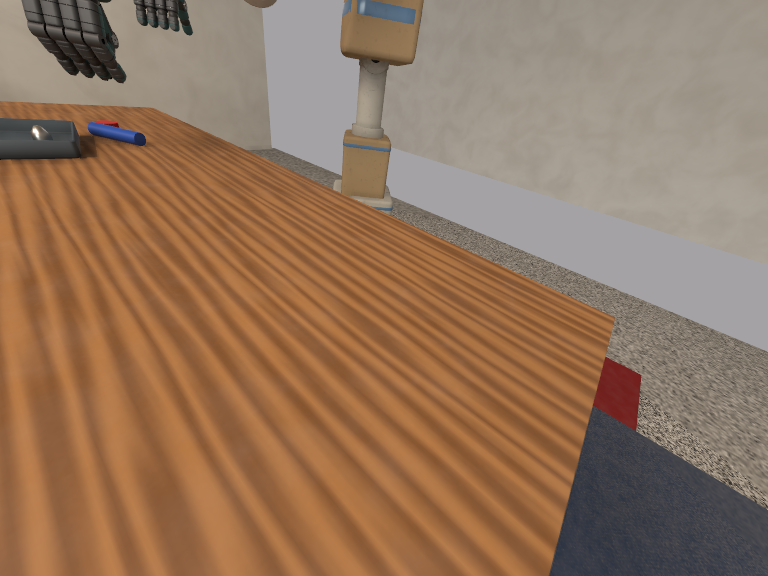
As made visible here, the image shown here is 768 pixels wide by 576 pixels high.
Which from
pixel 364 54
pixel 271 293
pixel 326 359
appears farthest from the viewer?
pixel 364 54

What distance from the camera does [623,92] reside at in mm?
3693

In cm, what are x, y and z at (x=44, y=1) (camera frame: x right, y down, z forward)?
(-59.9, -50.6, 52.1)

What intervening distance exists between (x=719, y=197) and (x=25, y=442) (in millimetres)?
5478

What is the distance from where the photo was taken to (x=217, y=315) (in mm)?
313

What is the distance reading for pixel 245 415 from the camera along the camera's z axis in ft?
0.755

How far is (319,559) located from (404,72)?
261.10 inches

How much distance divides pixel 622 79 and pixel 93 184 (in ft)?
17.229

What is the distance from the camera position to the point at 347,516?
0.613 ft

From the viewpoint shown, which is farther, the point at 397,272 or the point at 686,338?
the point at 686,338

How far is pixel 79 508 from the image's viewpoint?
172 millimetres

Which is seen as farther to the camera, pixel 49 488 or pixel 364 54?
pixel 364 54

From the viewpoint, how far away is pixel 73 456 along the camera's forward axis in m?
0.192

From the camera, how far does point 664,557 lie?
93.1cm

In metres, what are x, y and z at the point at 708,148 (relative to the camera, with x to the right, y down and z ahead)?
(3.753, -1.613, 3.417)

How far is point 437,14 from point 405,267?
6114 mm

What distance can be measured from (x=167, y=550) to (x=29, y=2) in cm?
89.4

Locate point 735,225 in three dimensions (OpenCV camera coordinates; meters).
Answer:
(4.161, -0.740, 3.498)

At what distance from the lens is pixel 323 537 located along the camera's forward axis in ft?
0.580

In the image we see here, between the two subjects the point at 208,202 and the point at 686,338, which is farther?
the point at 686,338

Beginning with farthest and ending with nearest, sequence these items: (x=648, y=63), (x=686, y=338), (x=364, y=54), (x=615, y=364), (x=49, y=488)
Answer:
1. (x=648, y=63)
2. (x=686, y=338)
3. (x=615, y=364)
4. (x=364, y=54)
5. (x=49, y=488)

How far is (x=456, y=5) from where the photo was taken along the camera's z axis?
176.86 inches

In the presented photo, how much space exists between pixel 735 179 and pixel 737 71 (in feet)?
3.644
